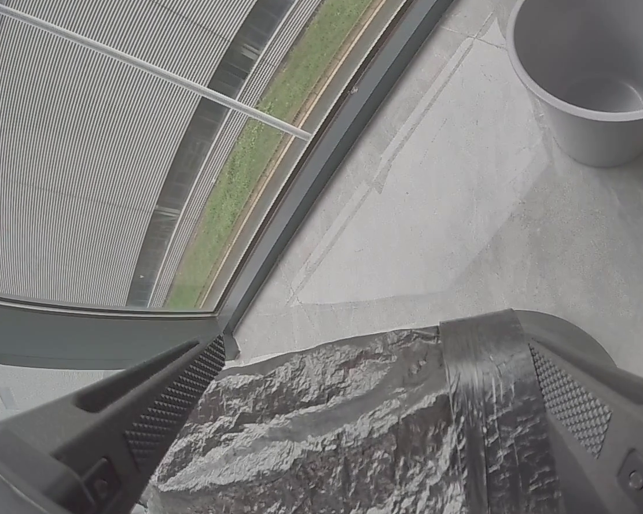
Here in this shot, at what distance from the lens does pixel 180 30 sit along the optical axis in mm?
409

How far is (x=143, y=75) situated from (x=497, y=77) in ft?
2.23

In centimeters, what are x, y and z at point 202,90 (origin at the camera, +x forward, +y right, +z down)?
(50.7, -24.2, -31.0)

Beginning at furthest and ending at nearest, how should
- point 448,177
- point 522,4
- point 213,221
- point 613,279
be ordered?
1. point 213,221
2. point 448,177
3. point 613,279
4. point 522,4

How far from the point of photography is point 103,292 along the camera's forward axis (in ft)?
2.25

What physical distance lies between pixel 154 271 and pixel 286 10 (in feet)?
2.27

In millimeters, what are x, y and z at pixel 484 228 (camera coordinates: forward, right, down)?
(486, 290, -43)

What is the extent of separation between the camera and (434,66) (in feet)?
1.78

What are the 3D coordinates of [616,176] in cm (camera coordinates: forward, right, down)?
(32.0, 46.1, -10.2)

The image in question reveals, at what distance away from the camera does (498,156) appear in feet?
1.52

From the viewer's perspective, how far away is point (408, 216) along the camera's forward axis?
0.59 metres

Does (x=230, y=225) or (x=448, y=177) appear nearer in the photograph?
(x=448, y=177)

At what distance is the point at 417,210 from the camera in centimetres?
57.8

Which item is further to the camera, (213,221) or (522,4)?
(213,221)

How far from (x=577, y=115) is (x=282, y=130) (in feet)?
1.95

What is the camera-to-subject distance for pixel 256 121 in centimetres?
60.9

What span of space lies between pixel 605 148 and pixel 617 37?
6.64 inches

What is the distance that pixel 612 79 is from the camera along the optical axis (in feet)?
0.90

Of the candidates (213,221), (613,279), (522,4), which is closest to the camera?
(522,4)

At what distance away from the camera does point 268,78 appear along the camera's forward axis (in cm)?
55.6

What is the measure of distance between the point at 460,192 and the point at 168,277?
74.3 centimetres

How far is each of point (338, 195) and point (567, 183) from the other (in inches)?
19.68

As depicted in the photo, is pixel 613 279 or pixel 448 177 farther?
pixel 448 177
